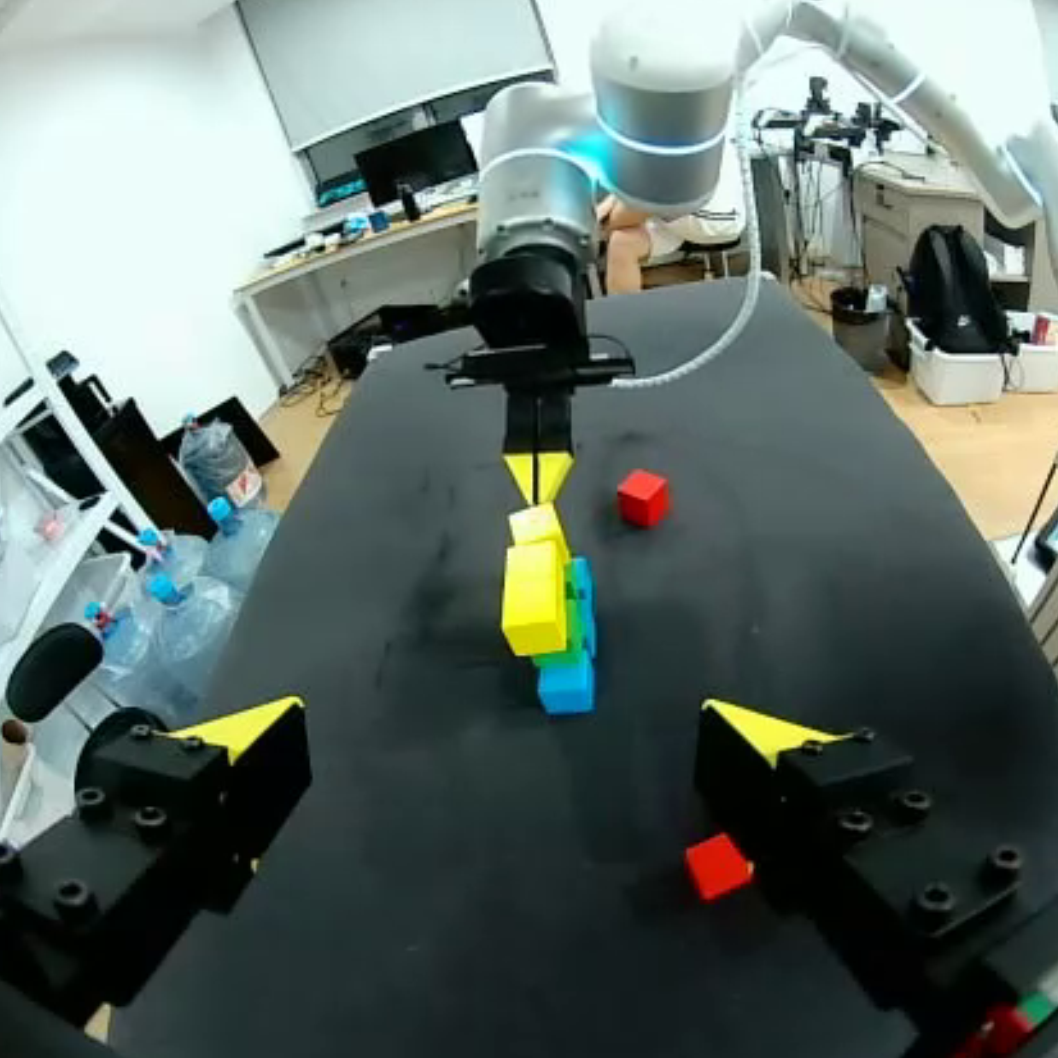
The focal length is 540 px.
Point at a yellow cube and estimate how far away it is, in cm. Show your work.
Pixel: (534, 577)
Endpoints: (532, 544), (536, 654)
Apparent span = √((536 - 532)² + (654 - 544)²) = 110 px
Physical span ≈ 6.6 cm
Distance = focal length · physical span / apparent span = 540 · 6.6 / 110 = 32.4 cm
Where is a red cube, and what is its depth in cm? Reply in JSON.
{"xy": [641, 498], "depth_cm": 41.7}
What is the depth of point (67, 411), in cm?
118.2
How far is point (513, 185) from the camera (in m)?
0.363
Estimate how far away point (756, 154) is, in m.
2.001
